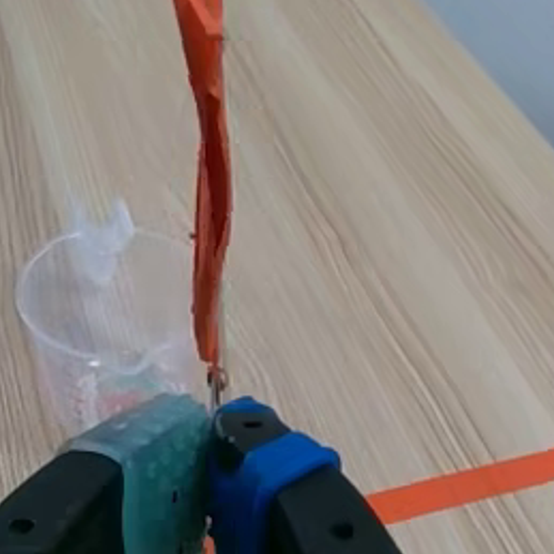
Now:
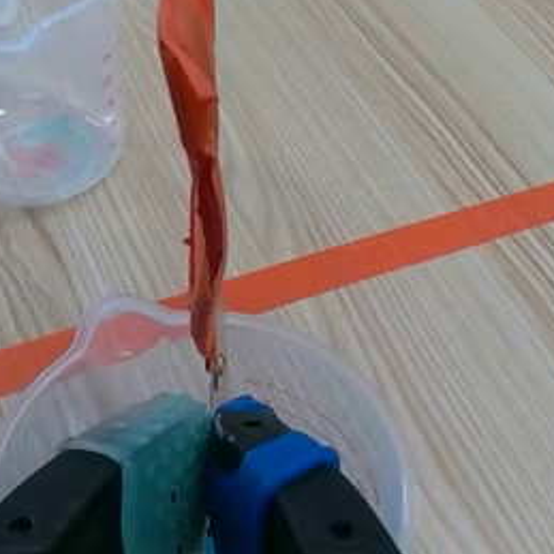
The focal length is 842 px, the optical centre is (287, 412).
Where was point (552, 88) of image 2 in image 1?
[521, 375]
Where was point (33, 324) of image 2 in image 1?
hidden
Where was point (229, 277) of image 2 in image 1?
hidden
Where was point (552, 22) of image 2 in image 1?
[526, 315]
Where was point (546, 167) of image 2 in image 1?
[509, 444]
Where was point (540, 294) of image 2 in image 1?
out of view
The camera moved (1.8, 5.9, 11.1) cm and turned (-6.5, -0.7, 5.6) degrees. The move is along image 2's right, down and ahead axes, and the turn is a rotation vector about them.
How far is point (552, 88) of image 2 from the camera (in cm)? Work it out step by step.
Match in image 1: (521, 375)
Lens distortion: small
Without the rotation = (521, 375) rotated by (6.5, 0.7, -5.6) degrees = (526, 255)
Parallax in y = 255 - 88 = 167 px
Pixels from centre = 255 - 412 = -157 px
Depth = (focal length · move down - pixels from centre · move ahead) / parallax = (842 · 5.9 - (-157) · 11.1) / 167 = (4967.8 - (-1742.7)) / 167 = 6710.5 / 167 = 40.2 cm
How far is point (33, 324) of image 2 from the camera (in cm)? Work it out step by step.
Match in image 1: hidden, so can't triangulate
Depth by eye ≈ 31.3 cm
